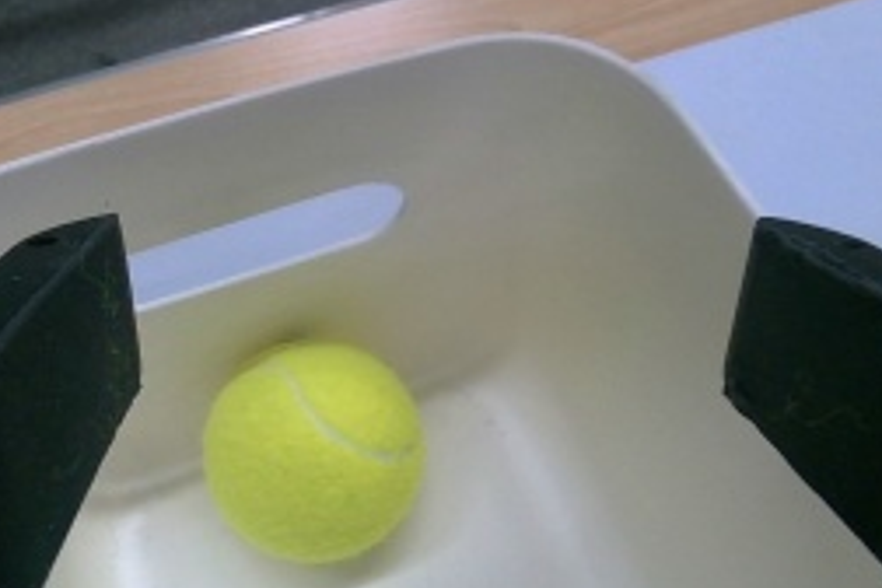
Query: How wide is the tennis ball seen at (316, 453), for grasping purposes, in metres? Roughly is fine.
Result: Something like 0.06 m.
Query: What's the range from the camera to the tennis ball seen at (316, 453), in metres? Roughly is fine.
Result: 0.21 m.
